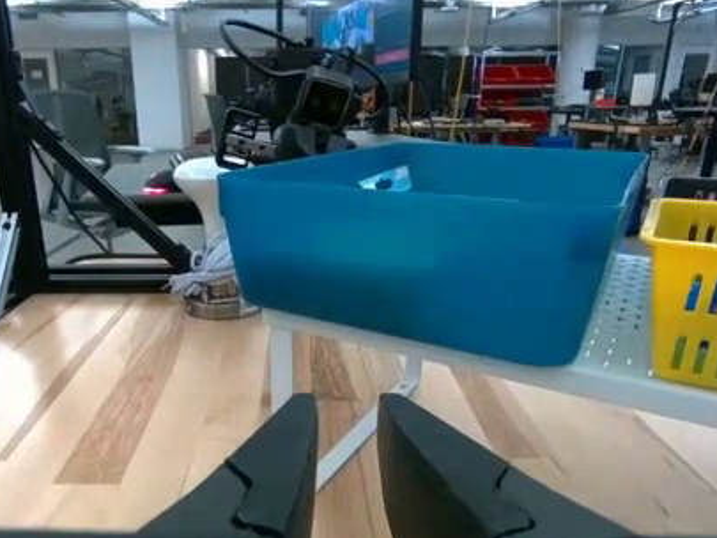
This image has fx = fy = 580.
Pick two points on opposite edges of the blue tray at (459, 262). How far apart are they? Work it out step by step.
Physical span ≈ 17.2 cm
Edges: (231, 240), (609, 259)
Span in pixels = √((609 - 231)² + (259 - 240)²) = 378 px
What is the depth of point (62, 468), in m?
0.41
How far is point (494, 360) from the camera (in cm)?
25.0
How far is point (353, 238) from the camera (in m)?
0.26
